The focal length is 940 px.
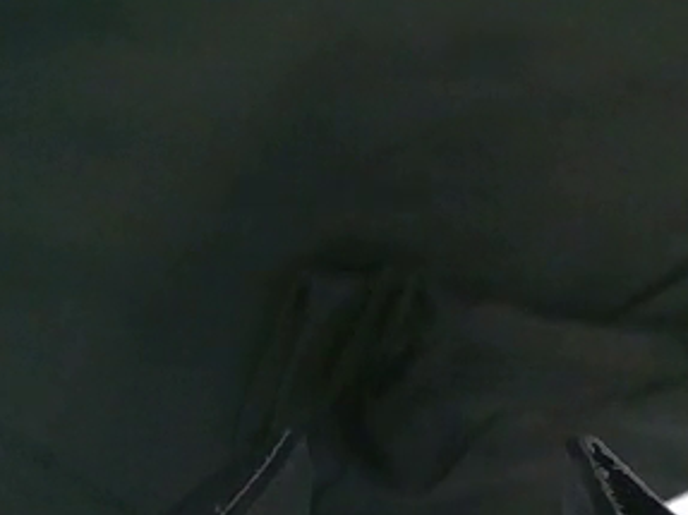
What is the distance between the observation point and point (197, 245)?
18.7cm

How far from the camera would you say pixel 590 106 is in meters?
0.18

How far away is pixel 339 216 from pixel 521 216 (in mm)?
36

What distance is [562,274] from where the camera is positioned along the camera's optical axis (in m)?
0.19

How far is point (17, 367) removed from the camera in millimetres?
194

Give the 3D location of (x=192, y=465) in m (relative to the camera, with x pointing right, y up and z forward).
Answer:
(-0.031, -0.043, 0.199)

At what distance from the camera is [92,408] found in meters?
0.20

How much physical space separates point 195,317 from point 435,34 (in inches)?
2.84

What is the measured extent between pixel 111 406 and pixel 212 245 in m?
0.04

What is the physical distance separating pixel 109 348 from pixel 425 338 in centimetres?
6.3

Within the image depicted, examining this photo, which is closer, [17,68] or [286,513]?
[286,513]

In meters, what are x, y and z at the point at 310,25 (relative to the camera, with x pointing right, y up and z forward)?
(-0.006, 0.042, 0.175)

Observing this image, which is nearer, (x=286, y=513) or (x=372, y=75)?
(x=286, y=513)

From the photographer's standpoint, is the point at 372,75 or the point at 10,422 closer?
the point at 372,75

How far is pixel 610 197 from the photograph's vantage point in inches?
7.13

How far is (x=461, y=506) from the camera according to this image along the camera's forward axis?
19.9 cm

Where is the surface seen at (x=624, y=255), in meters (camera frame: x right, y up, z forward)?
(0.057, 0.001, 0.184)

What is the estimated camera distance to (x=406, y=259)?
186 millimetres

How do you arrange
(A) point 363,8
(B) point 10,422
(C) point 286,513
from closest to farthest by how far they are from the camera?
(C) point 286,513 → (A) point 363,8 → (B) point 10,422

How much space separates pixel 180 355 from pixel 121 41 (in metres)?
0.06

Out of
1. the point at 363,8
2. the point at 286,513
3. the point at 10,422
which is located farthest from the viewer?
the point at 10,422

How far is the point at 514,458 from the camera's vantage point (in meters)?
0.20

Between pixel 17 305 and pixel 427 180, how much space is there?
0.272 feet
